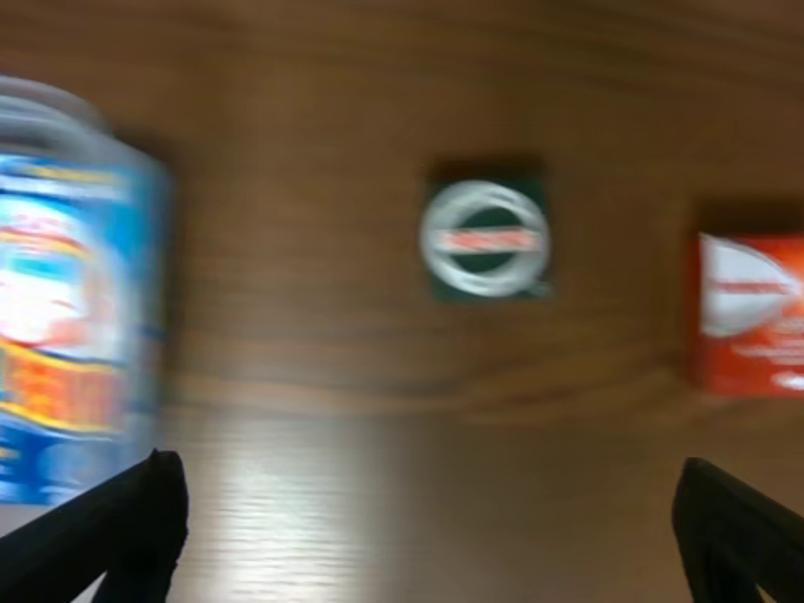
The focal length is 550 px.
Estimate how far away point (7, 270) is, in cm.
25.6
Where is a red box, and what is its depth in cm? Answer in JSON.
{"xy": [766, 277], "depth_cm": 28.1}
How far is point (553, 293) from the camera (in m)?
0.31
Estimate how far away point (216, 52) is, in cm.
28.1
